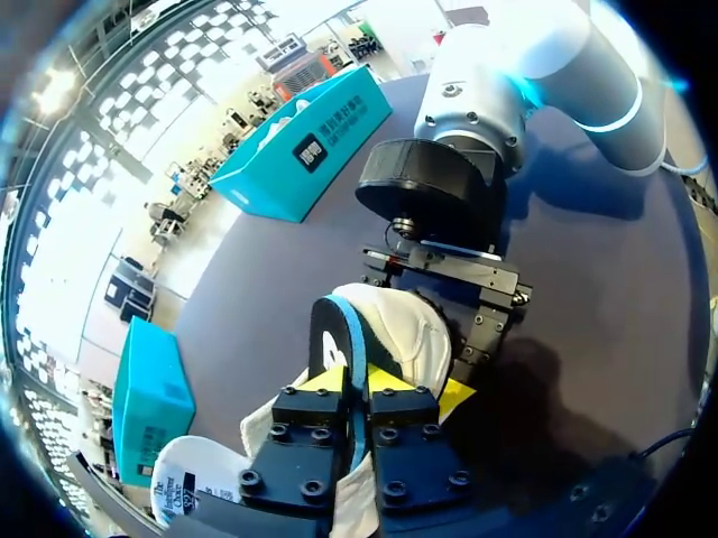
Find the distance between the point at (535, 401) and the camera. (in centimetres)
12.4 centimeters
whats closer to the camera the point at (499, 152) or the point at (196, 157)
The point at (499, 152)
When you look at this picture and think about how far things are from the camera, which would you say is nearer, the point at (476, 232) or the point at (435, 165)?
The point at (435, 165)
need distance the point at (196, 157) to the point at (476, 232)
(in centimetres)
754.8 centimeters
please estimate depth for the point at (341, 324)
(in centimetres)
11.1 centimeters
